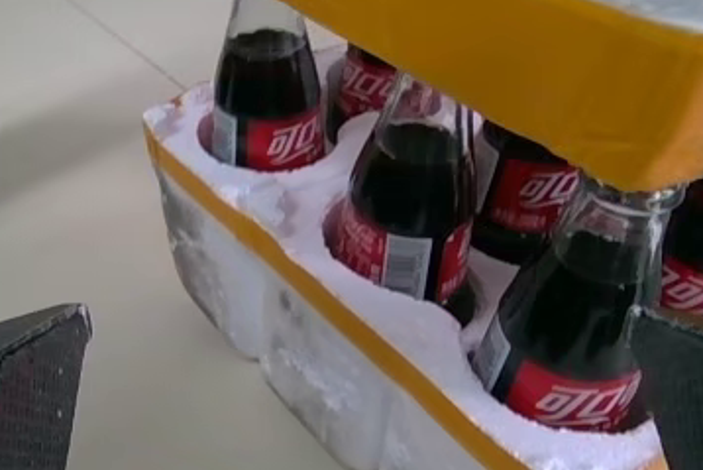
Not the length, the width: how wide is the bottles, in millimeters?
44 mm
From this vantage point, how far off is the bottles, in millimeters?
266 mm
